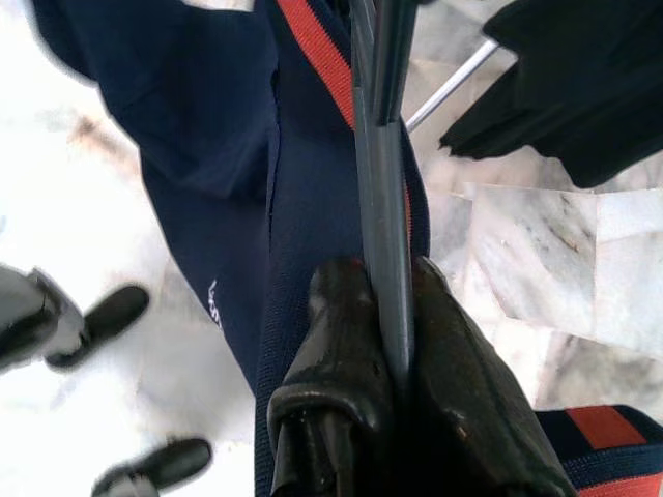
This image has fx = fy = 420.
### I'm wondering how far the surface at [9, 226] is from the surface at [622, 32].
99.9cm.

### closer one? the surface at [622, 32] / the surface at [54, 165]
The surface at [622, 32].

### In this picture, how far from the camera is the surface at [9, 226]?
78.4cm.

